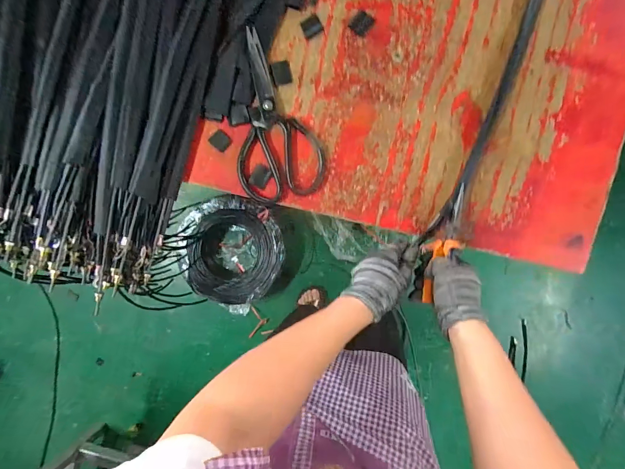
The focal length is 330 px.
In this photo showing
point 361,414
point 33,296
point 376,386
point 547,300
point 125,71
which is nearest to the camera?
point 125,71

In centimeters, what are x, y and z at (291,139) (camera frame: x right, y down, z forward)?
(-2.9, -13.1, 44.7)

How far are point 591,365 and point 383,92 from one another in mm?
1318

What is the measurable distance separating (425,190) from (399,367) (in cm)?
40.6

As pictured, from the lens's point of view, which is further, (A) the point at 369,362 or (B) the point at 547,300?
(B) the point at 547,300

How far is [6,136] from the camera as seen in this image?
0.428 m

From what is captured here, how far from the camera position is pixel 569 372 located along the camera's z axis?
1.155 meters

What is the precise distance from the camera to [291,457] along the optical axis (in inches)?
15.20

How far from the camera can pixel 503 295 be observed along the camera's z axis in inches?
46.29

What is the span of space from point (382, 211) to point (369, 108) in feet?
0.465

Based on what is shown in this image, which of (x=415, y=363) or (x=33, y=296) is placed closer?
(x=415, y=363)

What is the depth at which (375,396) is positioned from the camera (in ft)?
1.885

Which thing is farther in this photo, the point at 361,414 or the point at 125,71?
the point at 361,414

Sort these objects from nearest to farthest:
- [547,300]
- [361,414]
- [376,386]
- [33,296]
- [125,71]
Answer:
[125,71] < [361,414] < [376,386] < [547,300] < [33,296]

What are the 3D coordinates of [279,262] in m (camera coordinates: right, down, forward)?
(-0.116, 0.097, 1.134)

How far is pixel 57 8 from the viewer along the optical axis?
42.3 centimetres

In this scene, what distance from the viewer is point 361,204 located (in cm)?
45.2

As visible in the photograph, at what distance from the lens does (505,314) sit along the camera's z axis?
1.174 meters

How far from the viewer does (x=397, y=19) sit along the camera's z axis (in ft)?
1.437

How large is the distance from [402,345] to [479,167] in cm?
90.7

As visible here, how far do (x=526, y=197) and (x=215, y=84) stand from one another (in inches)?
17.76

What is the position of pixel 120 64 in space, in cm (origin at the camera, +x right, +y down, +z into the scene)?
(-24.5, -21.7, 41.6)

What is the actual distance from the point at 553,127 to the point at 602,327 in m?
1.106
